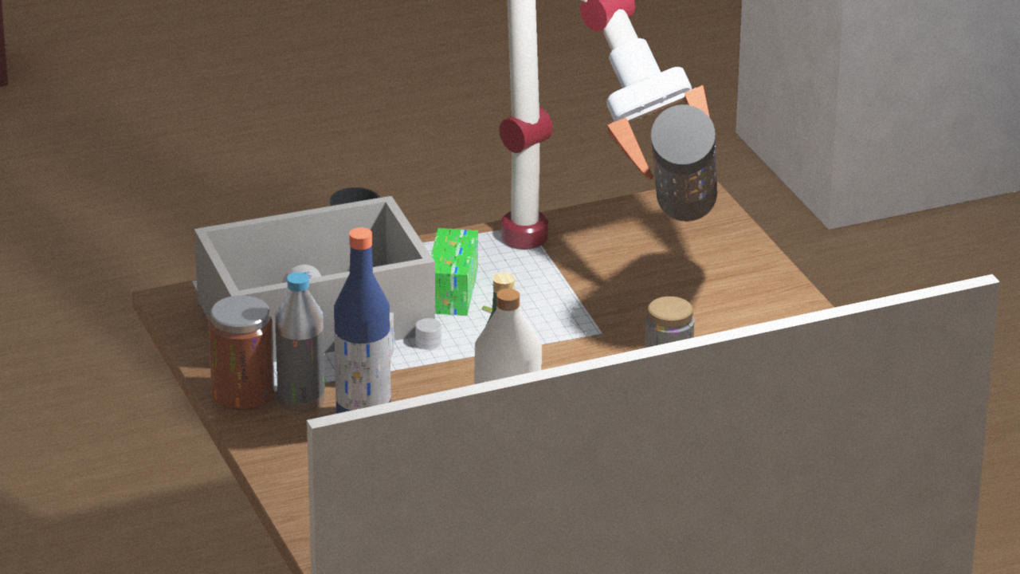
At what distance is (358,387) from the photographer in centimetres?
475.1

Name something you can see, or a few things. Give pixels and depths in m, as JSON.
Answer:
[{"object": "box", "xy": [455, 269], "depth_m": 5.036}, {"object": "bottle", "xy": [300, 347], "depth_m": 4.786}]

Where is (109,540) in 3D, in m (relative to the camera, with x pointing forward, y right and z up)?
(5.942, -0.684, -0.432)

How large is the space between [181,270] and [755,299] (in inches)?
74.26

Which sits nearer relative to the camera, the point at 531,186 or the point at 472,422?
the point at 472,422

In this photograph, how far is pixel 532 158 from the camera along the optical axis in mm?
5162

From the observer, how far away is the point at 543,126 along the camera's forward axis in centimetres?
514.4

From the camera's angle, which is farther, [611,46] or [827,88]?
[827,88]

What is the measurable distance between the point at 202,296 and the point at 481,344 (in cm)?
66.8

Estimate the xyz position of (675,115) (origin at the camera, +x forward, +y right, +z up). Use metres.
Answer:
(4.796, 0.228, 0.237)

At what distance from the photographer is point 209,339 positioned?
15.817 ft

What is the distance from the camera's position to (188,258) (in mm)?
6750

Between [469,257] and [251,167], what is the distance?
2.060 m

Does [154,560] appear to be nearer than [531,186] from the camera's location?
No

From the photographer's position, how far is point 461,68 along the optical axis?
24.418 feet

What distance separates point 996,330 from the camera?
21.484ft

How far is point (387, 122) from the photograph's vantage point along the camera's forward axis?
7232 millimetres

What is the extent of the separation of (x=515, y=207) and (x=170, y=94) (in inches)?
88.89
